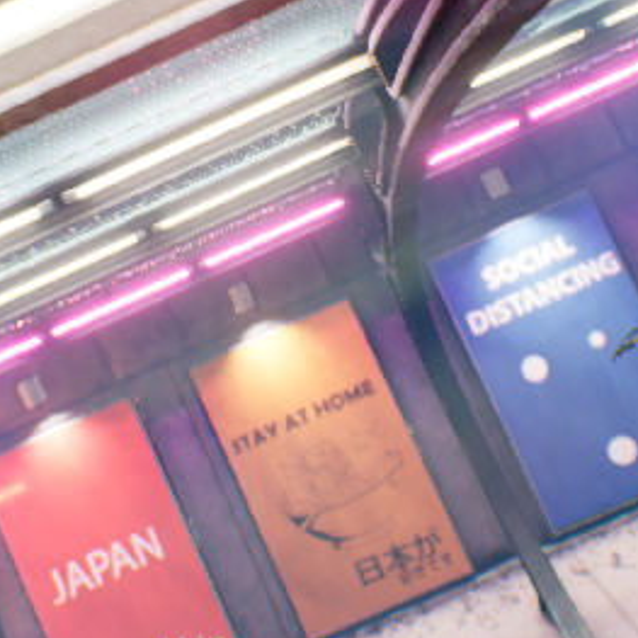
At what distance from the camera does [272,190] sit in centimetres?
779

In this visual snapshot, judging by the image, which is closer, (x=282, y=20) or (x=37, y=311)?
(x=37, y=311)

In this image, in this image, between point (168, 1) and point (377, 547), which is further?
point (377, 547)

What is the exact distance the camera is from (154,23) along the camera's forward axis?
4.47 feet

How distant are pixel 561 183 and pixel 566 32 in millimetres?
4458

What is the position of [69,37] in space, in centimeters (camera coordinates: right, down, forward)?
(-47, -53, 136)

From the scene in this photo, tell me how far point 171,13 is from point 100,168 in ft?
12.3

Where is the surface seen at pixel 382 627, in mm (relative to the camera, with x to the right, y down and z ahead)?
(809, 4327, 12687)

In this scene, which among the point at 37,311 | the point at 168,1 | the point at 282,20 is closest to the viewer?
the point at 168,1

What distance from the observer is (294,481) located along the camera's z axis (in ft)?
40.3

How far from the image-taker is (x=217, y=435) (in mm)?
12146

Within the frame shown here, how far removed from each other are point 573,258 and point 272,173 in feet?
19.8

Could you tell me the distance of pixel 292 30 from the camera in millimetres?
19988

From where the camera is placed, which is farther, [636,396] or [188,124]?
[636,396]

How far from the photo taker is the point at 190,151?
4.91m

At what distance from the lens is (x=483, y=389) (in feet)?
40.3

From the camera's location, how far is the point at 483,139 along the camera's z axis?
10742 mm

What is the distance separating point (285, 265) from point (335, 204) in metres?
1.56

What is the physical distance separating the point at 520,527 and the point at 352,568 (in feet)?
9.52

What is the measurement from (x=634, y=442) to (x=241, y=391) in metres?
5.76

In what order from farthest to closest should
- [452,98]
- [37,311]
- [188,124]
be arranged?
[37,311] → [188,124] → [452,98]

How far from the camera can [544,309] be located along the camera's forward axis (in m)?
12.1

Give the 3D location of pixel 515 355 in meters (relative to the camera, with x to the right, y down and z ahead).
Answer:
(2.81, 0.41, 12.19)
